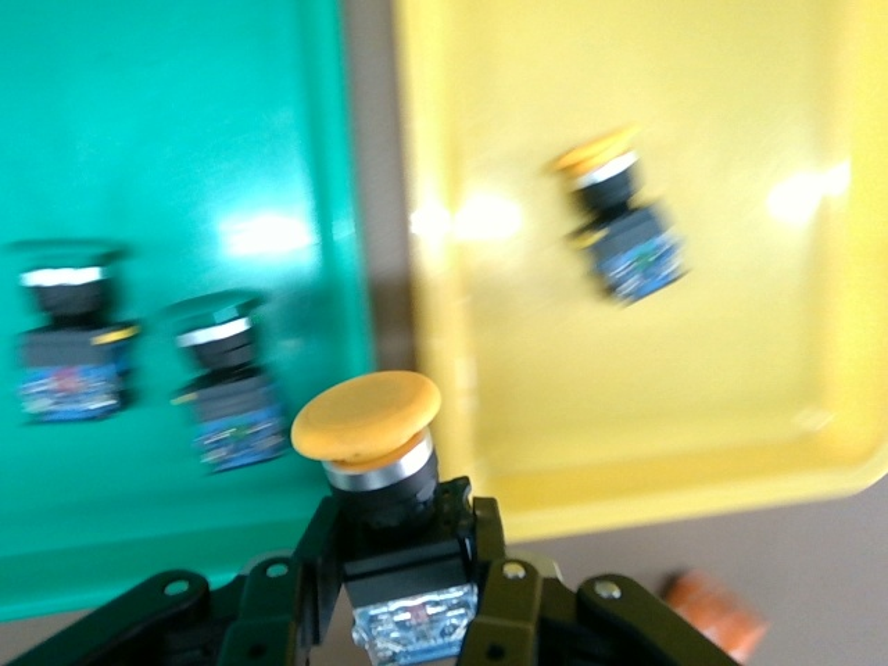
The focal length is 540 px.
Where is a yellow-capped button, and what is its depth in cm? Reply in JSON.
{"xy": [371, 415], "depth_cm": 14.0}
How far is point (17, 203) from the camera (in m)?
0.241
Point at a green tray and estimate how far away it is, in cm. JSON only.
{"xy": [176, 131], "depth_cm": 24.5}
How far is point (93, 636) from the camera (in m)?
0.096
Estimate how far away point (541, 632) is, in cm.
10.4
